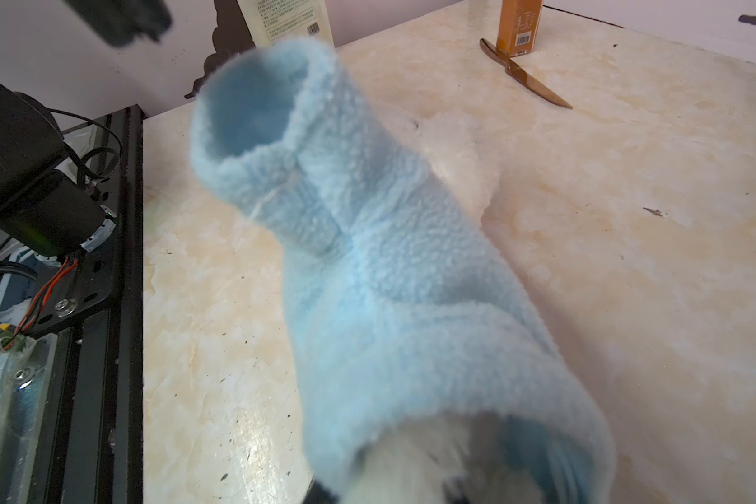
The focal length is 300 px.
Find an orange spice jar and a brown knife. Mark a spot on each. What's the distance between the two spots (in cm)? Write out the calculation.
Orange spice jar: at (524, 16), depth ≈ 41.3 cm
Brown knife: at (512, 68), depth ≈ 42.6 cm
Difference in the image plane ≈ 6.1 cm
Depth difference = 42.6 − 41.3 = 1.3 cm
Total distance = √(difference in the image plane² + depth difference²) = √(6.1² + 1.3²) = 6.2 cm
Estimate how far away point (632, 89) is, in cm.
36.4
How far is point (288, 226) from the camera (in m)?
0.060
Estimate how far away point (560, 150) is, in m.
0.315
